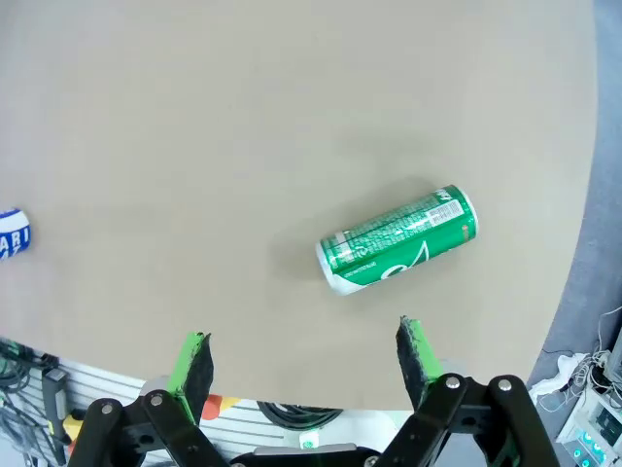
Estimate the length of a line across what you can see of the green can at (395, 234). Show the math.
Real size ~ 5.0 cm
Edge pixels: (386, 212), (410, 267)
Size in pixels = sqrt((410 - 386)**2 + (267 - 212)**2) = 60 px
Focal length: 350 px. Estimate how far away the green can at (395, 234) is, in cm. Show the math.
Depth = focal length * real size / size in pixels = 350 * 5.0 / 60 = 29.2 cm
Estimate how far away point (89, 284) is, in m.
0.328
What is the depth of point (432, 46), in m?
0.281
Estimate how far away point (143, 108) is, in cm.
28.7
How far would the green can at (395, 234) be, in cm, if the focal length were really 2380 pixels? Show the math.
Depth = focal length * real size / size in pixels = 2380 * 5.0 / 60 = 198.3 cm
